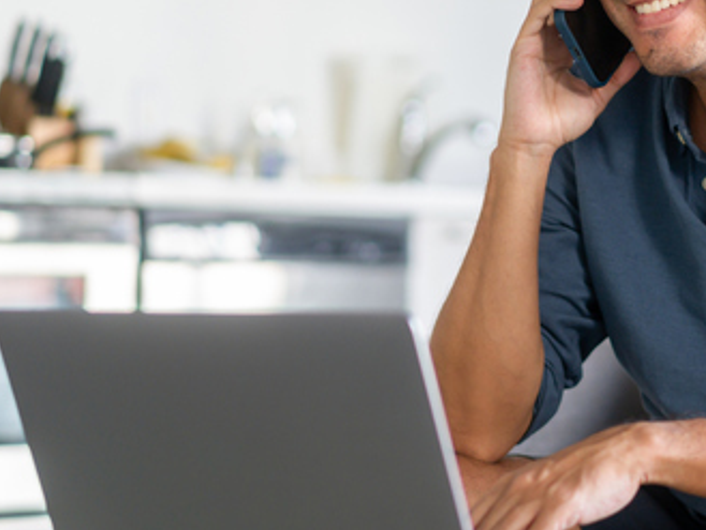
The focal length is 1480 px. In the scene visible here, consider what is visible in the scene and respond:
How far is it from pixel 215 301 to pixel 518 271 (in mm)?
1604

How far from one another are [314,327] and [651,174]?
2.74 ft

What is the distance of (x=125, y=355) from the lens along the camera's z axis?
3.06ft

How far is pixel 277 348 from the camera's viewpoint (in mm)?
846

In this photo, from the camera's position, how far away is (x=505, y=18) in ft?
13.5

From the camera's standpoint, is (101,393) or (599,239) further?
(599,239)

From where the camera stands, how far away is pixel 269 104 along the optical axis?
3760 millimetres

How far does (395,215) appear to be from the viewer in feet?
10.8

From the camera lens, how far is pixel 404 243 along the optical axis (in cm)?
330

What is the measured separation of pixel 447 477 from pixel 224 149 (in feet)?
9.76

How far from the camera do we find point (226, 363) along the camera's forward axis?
0.88m

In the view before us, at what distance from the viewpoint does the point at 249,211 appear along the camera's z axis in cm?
310

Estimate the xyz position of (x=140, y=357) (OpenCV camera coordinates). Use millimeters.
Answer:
(-129, 56, 923)

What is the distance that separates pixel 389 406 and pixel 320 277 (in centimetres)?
238

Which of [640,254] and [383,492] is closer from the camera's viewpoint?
[383,492]

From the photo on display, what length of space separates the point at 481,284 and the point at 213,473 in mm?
672

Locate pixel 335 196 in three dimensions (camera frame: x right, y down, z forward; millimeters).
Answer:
(-36, -147, 3170)

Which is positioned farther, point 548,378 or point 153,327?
point 548,378

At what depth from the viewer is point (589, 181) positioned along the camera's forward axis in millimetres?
1591

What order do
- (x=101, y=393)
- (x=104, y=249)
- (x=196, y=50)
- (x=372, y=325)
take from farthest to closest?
(x=196, y=50) > (x=104, y=249) > (x=101, y=393) > (x=372, y=325)

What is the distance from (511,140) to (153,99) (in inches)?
86.0

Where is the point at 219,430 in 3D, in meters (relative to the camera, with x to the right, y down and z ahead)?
(-0.08, 0.10, 0.90)

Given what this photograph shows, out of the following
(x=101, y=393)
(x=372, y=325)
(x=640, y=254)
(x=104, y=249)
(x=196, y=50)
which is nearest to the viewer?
(x=372, y=325)
